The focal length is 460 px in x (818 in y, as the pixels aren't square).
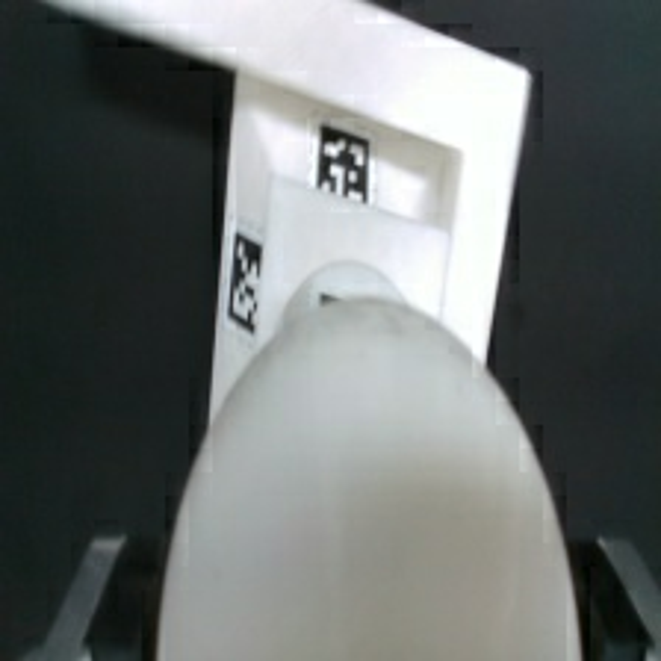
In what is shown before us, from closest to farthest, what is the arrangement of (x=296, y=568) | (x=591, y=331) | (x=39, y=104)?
(x=296, y=568) → (x=39, y=104) → (x=591, y=331)

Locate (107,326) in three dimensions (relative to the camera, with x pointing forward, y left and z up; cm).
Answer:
(20.0, 9.7, 0.0)

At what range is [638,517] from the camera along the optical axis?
230 mm

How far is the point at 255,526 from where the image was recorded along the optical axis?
61mm

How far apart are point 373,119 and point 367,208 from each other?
2.05 inches

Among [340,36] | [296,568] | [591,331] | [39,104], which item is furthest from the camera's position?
[591,331]

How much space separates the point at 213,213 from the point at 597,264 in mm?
171

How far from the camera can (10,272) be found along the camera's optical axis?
194 millimetres

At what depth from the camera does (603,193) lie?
20.8 centimetres

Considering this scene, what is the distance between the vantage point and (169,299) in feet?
0.657

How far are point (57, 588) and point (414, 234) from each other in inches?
7.30

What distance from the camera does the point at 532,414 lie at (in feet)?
0.720

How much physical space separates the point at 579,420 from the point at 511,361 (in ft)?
0.125

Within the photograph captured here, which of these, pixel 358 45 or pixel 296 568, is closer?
pixel 296 568

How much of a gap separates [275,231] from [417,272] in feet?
0.147

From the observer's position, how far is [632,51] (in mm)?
200

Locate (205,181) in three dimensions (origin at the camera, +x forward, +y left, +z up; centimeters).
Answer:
(19.5, 5.4, 3.4)

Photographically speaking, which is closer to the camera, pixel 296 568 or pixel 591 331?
pixel 296 568

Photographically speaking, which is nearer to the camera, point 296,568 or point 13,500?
point 296,568

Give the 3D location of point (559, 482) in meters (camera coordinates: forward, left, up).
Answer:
(0.224, -0.107, -0.042)

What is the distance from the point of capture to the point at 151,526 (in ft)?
0.696

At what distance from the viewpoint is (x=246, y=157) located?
0.185 meters

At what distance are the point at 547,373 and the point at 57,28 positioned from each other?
22.4cm
